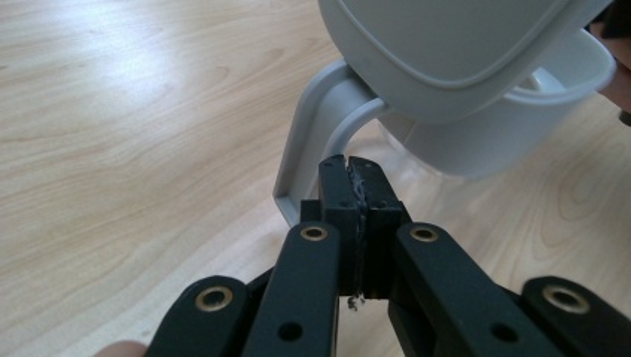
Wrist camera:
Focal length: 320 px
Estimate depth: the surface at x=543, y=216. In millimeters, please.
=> I'd say 205 millimeters.
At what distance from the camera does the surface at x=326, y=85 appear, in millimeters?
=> About 120 millimeters.
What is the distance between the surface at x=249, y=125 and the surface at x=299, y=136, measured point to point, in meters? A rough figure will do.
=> They're about 0.07 meters apart.
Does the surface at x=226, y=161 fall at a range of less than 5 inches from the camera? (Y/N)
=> N
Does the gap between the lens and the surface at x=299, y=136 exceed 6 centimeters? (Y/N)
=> Y
